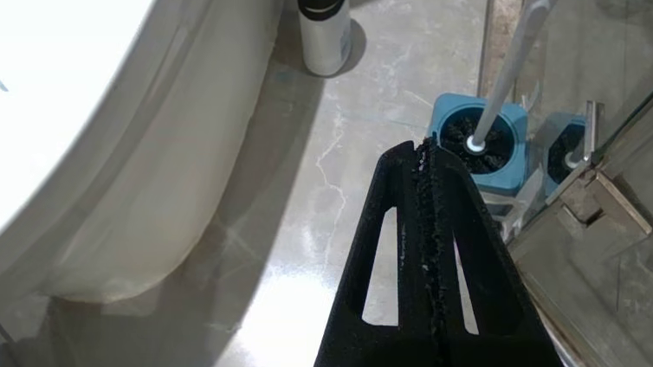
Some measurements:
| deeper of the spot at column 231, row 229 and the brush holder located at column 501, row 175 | spot at column 231, row 229 |
